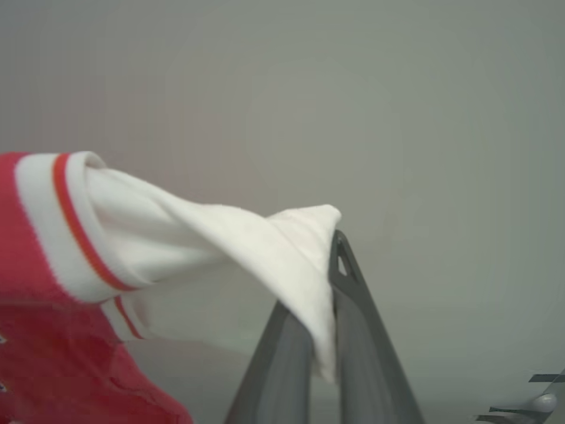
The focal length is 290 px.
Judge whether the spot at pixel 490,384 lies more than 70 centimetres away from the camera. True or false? false
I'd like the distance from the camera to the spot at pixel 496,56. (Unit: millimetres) 173 millimetres
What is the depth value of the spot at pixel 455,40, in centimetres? 17.1 centimetres
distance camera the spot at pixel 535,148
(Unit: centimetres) 20.0 centimetres
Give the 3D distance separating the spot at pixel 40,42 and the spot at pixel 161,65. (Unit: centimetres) 8.1 centimetres
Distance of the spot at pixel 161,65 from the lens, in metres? 0.200 metres
